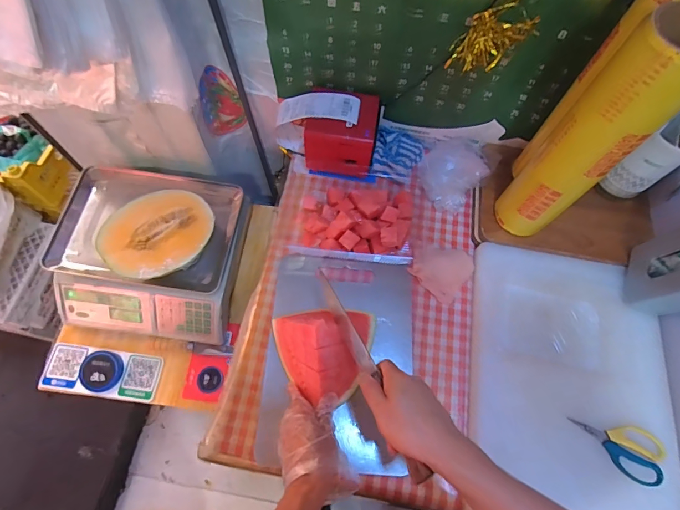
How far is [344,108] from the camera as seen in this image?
0.663m

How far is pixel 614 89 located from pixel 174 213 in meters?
0.674

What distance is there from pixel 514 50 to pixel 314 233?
17.47 inches

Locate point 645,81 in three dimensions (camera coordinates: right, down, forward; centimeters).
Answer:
(31.8, -18.0, 39.4)

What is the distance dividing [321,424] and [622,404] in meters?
0.469

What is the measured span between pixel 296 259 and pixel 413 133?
35.7cm

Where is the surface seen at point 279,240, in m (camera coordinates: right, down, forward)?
(-0.113, -0.026, 0.705)

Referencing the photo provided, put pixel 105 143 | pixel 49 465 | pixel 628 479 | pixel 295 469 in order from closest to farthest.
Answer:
pixel 295 469
pixel 628 479
pixel 105 143
pixel 49 465

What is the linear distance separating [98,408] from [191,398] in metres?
0.836

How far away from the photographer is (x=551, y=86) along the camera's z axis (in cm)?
65.9

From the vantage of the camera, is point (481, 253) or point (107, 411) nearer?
point (481, 253)

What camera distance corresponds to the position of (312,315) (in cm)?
58.2

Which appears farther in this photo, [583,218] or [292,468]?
[583,218]

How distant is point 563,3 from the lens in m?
0.534

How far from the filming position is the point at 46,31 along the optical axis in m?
0.386

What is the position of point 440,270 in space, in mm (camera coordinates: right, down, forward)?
(180, 27, 676)

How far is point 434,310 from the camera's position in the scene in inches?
25.95

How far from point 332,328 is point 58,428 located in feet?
4.407

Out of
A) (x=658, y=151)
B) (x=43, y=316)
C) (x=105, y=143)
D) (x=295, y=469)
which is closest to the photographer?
(x=295, y=469)

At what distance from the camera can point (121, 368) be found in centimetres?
75.6

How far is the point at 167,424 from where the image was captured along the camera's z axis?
1326 millimetres

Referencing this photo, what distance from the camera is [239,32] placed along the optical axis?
643 millimetres

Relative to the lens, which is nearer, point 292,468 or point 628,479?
point 292,468
